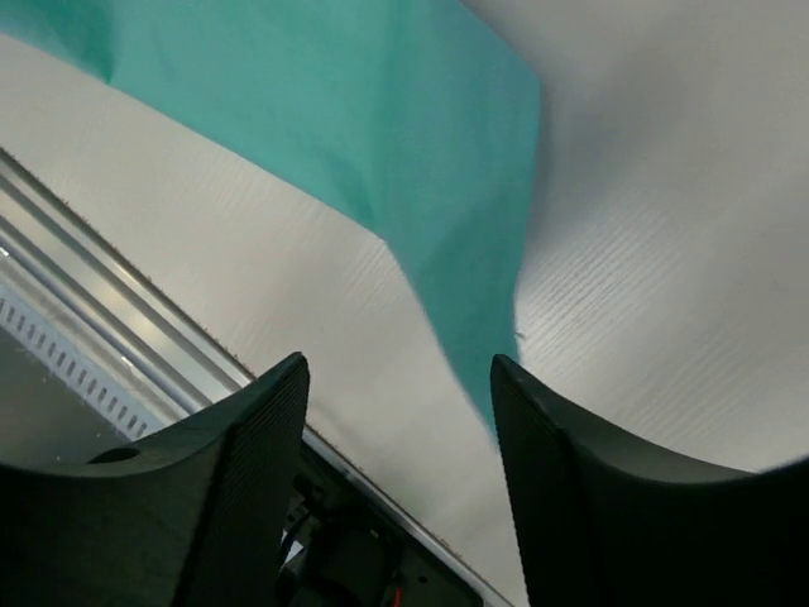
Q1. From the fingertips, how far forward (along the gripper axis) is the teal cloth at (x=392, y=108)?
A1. About 17.0 centimeters along the axis.

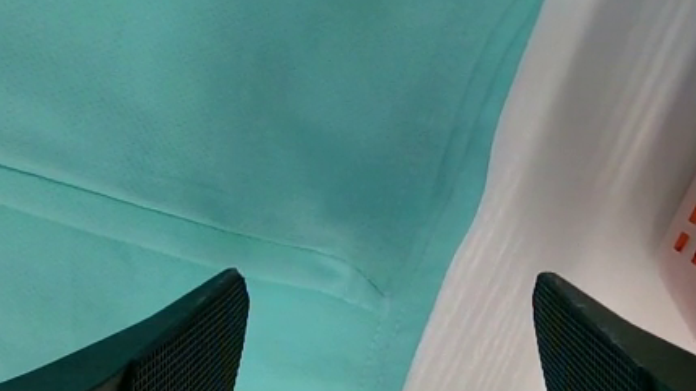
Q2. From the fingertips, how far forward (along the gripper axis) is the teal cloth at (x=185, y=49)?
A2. About 6.6 centimeters along the axis.

